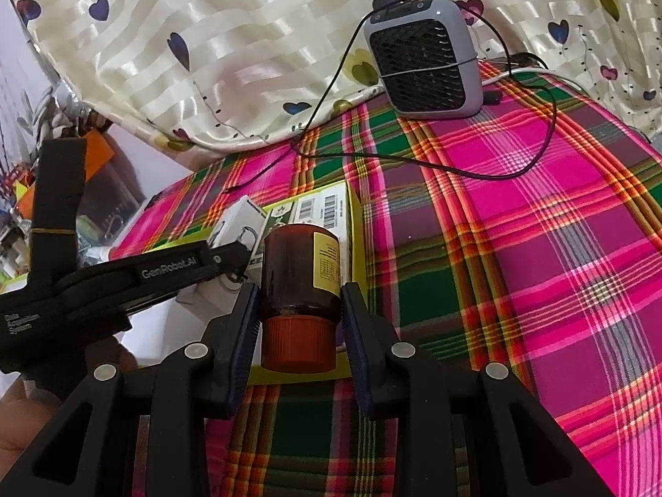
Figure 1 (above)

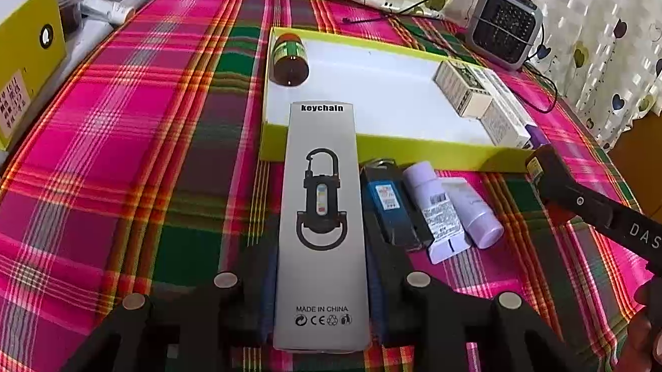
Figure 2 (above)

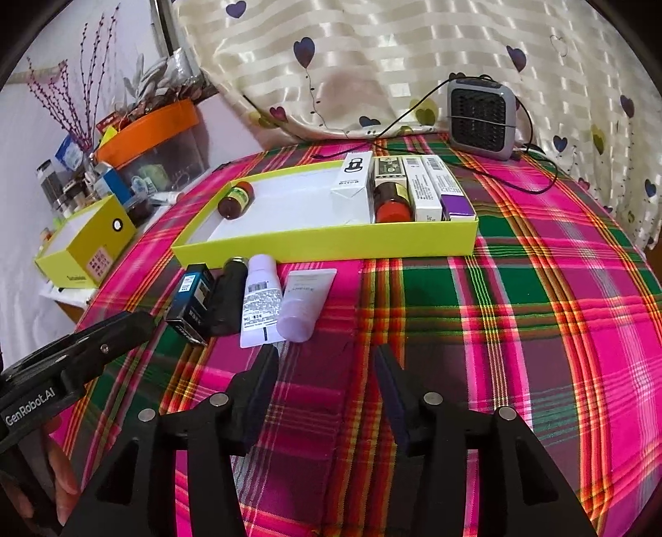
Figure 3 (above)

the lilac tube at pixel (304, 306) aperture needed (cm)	2.7
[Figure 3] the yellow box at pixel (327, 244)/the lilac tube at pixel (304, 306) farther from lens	yellow box
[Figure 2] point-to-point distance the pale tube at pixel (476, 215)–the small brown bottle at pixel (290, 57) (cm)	19.5
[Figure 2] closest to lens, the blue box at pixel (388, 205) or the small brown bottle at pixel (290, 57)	blue box
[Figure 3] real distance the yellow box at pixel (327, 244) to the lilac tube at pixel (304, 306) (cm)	6.1
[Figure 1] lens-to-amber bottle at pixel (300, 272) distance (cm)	11.2
